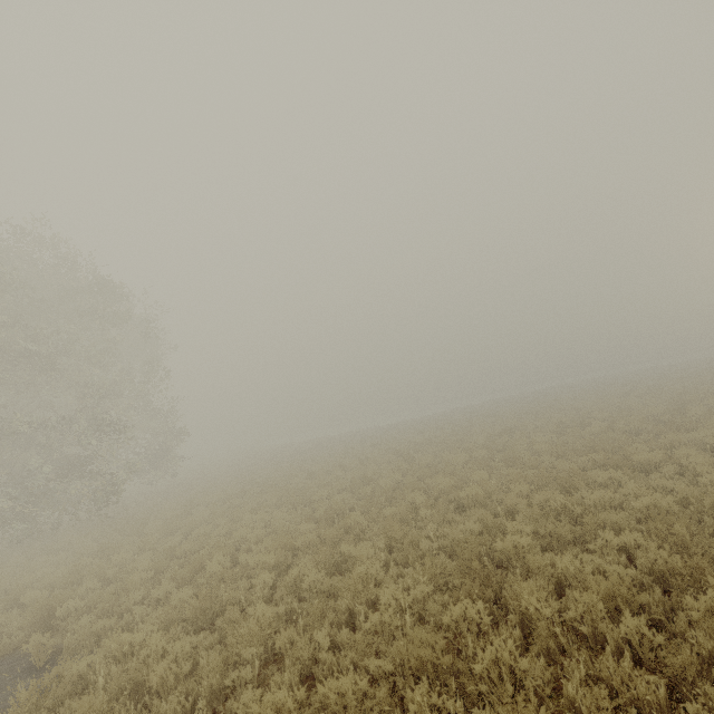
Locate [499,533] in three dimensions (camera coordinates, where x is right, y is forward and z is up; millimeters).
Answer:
(2940, 7379, -3655)

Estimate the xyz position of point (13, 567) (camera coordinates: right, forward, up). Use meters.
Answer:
(-12.48, 12.99, -7.65)

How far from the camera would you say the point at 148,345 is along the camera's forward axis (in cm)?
2861

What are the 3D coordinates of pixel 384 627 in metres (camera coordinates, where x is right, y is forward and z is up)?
(0.42, 5.50, -4.17)

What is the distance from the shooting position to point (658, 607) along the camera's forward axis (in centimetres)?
469

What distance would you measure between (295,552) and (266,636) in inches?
133

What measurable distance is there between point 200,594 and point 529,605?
6060mm

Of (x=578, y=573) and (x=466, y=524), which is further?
(x=466, y=524)

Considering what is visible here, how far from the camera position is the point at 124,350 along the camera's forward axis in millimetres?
27594

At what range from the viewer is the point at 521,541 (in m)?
6.57

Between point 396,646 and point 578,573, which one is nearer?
point 396,646

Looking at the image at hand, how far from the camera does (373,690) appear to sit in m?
4.38

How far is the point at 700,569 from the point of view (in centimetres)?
484

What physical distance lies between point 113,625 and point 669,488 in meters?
12.6

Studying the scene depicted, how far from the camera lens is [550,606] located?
5172 mm

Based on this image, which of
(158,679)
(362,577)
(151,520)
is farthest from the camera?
(151,520)

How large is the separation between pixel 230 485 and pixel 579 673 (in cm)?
2170

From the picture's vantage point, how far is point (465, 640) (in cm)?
493

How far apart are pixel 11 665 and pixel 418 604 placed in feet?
28.3

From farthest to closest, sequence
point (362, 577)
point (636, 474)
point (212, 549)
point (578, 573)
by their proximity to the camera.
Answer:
1. point (212, 549)
2. point (636, 474)
3. point (362, 577)
4. point (578, 573)

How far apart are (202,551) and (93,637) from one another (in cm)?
314

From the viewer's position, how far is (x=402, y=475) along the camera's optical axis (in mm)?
15703

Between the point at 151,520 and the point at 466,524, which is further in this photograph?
the point at 151,520
